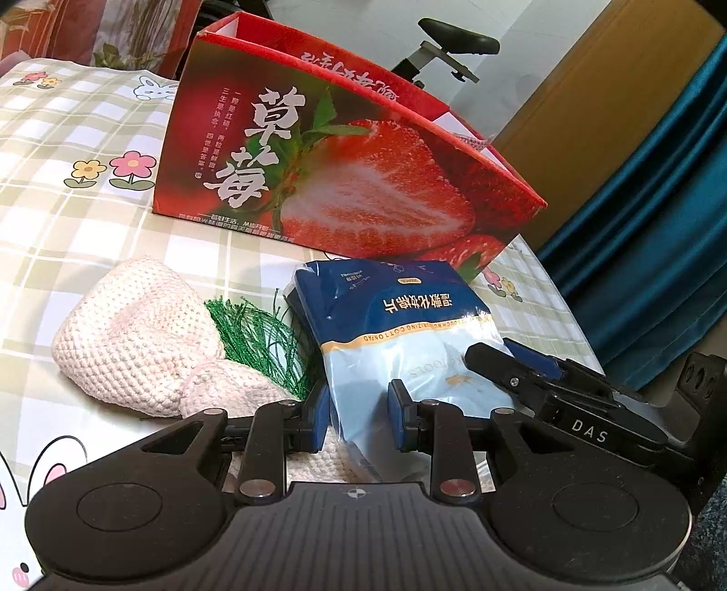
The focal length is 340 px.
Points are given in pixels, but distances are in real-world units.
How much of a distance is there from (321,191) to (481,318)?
14.4 centimetres

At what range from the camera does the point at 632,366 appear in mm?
453

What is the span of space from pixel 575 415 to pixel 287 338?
0.173 metres

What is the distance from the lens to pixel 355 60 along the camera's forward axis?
32.3 cm

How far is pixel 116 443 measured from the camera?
0.114 meters

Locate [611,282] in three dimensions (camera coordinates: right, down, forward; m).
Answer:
(0.615, -0.063, 0.652)

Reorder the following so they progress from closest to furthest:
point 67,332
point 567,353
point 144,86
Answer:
1. point 67,332
2. point 144,86
3. point 567,353

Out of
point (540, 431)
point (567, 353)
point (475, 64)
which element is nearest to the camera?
point (540, 431)

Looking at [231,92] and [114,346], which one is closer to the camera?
[114,346]

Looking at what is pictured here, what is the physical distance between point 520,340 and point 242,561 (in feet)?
1.212

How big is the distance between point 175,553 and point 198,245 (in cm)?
20.2

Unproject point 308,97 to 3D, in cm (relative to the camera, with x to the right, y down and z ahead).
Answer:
(-2.8, -11.9, 16.3)

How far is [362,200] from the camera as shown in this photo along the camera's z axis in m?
0.233

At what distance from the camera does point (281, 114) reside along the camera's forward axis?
0.169 meters

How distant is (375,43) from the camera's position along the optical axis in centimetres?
95.8

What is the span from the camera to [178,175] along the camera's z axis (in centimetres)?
18.2

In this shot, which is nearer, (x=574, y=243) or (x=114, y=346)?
(x=114, y=346)

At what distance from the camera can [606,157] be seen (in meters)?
0.633

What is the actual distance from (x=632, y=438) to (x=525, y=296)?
1.126 feet

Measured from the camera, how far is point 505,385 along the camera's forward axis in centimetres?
18.7

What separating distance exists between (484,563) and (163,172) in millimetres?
236

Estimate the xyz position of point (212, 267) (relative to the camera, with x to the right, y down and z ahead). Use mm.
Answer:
(-94, -27, 203)

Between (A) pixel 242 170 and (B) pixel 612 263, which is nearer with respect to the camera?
(A) pixel 242 170
